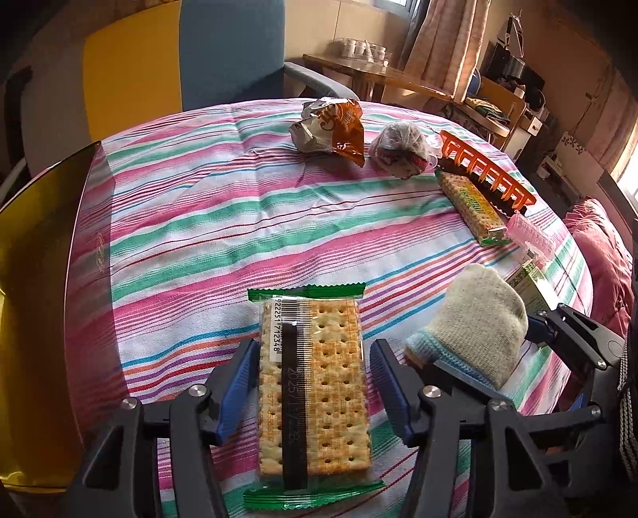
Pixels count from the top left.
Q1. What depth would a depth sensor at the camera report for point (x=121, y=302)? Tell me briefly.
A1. 12.0 cm, roughly.

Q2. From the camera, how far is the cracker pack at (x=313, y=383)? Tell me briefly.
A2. Roughly 9.6 cm.

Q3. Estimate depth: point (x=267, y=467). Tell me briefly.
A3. Point (x=267, y=467) sits about 7.3 cm away.

